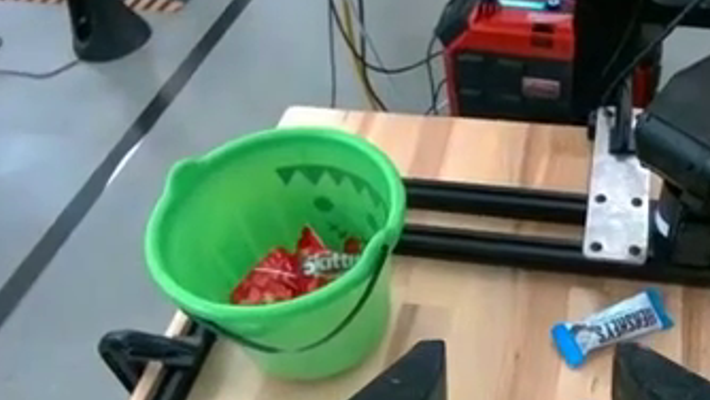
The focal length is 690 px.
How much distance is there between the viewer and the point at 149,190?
6.669 feet

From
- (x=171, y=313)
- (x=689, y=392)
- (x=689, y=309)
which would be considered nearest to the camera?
(x=689, y=392)

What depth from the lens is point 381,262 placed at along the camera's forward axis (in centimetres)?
41.9

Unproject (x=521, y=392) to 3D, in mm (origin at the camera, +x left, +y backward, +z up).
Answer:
(-120, -477, -139)

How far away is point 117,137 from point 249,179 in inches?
71.83

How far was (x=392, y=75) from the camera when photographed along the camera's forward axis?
7.243ft

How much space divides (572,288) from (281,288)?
228mm

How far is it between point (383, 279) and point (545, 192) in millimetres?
193

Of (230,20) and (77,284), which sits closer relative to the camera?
(77,284)

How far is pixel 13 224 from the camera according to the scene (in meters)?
2.031

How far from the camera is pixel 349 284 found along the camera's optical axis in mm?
409

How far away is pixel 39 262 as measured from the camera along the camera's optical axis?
75.18 inches

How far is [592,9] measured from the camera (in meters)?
0.764

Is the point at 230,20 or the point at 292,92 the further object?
the point at 230,20

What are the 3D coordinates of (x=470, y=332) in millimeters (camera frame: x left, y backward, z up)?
(-90, -522, -103)

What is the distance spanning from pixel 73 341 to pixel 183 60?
1.116 meters

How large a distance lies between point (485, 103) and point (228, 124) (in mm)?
819

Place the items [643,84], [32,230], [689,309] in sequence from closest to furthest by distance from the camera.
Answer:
[689,309] < [643,84] < [32,230]

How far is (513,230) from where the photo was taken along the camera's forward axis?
0.581 meters

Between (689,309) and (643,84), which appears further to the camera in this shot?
(643,84)

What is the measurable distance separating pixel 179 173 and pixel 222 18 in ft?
7.388

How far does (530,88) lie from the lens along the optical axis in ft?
5.563

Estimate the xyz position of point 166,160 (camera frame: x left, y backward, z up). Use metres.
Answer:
(0.529, -2.113, 0.108)
